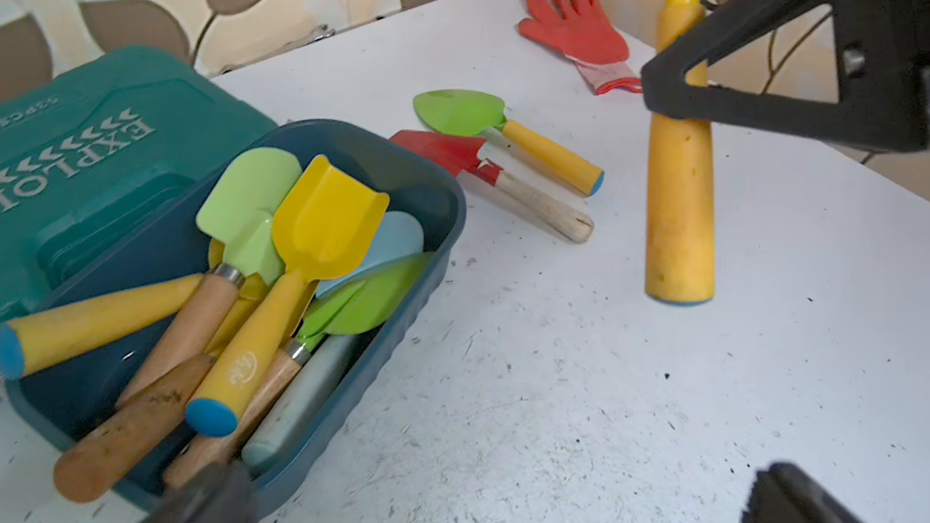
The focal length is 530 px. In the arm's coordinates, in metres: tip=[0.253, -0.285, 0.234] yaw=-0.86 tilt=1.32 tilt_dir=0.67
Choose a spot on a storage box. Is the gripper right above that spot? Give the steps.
Storage box: pixel (450, 221)
Spot straight below the gripper: below the picture
Error right in the picture ≈ -0.015 m
Error up in the picture ≈ 0.234 m
Picture right, in the arm's axes = (cos(yaw), sin(yaw)) = (cos(-0.86), sin(-0.86)) = (0.652, -0.758)
Picture up, in the arm's axes = (-sin(yaw), cos(yaw)) = (0.758, 0.652)
Move = error right × picture right + error up × picture up = -0.015 × (0.652, -0.758) + 0.234 × (0.758, 0.652) = (0.168, 0.164) m
Goal = tip + move = (0.253, -0.285) + (0.168, 0.164) = (0.421, -0.121) m
Distance to move = √(0.168² + 0.164²) = 0.235 m
Lined up (within 0.02 m)? 0.235 ≥ 0.02, so no
